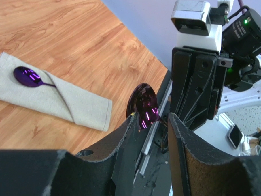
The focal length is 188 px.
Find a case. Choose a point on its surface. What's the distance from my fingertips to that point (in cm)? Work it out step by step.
Where the fingertips would meet: at (153, 117), depth ~ 14.9 cm
Case: at (49, 98), depth ~ 38.8 cm
Forward = object depth - fingertip depth = 38.8 - 14.9 = 23.9 cm
Right of the fingertips ~ -21.8 cm
Down from the fingertips ~ -0.9 cm
Total distance = sqrt(forward**2 + right**2 + down**2) = sqrt(23.9**2 + (-21.8)**2 + (-0.9)**2) = 32.4 cm
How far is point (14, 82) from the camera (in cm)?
35.8
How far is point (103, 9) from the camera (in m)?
0.675
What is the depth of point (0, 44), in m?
0.386
